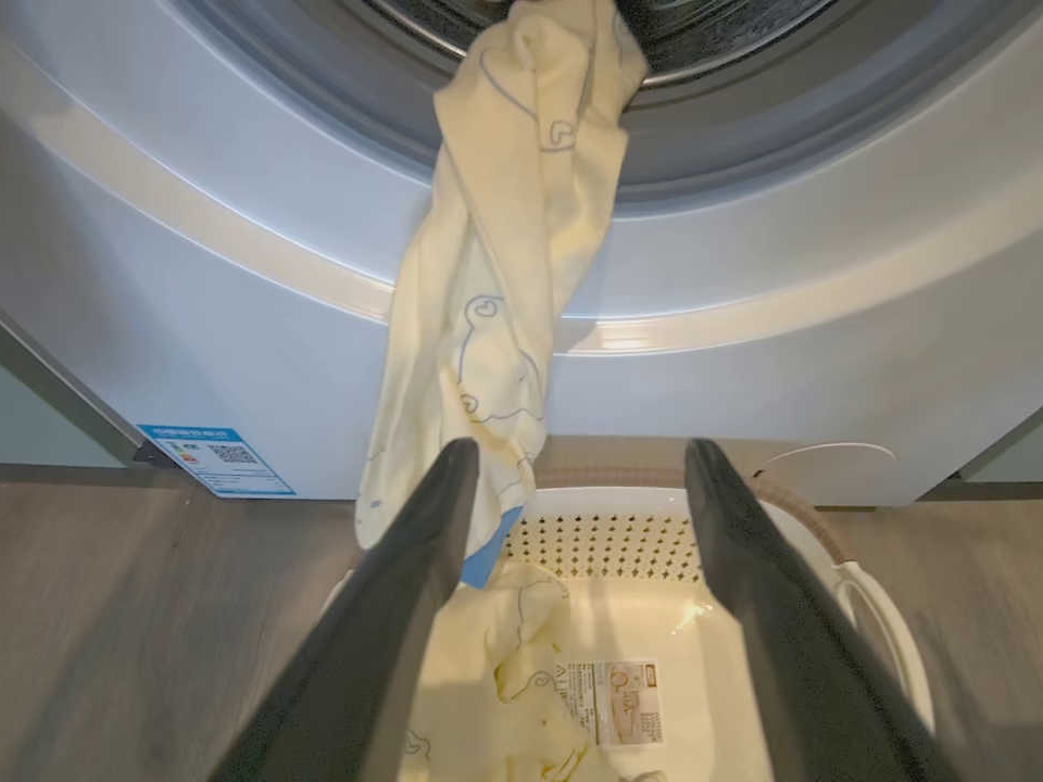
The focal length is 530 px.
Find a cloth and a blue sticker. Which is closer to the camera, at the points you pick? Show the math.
Cloth: pixel (507, 240), depth ≈ 20.2 cm
Blue sticker: pixel (209, 452), depth ≈ 37.4 cm
Comparison: 20.2 < 37.4
Closer to the camera: cloth
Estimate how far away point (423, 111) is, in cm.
19.9
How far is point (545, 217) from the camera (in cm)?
20.4
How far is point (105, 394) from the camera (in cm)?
31.2
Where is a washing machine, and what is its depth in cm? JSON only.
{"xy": [942, 177], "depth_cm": 21.8}
